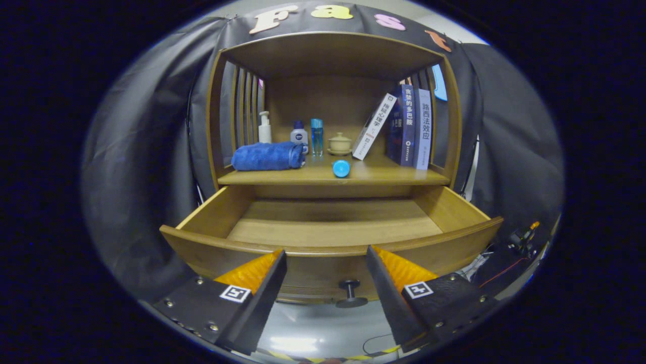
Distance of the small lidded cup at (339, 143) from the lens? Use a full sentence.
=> Looking through the camera, the small lidded cup at (339, 143) is about 20.8 inches away.
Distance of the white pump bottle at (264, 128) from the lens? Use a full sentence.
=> Looking through the camera, the white pump bottle at (264, 128) is about 19.8 inches away.
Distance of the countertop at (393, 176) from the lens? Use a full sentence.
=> Looking through the camera, the countertop at (393, 176) is about 12.7 inches away.
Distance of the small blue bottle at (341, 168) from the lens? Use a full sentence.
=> Looking through the camera, the small blue bottle at (341, 168) is about 12.0 inches away.
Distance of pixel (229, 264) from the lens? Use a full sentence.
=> Looking through the camera, pixel (229, 264) is about 6.0 inches away.
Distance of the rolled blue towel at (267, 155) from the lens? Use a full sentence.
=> Looking through the camera, the rolled blue towel at (267, 155) is about 13.9 inches away.
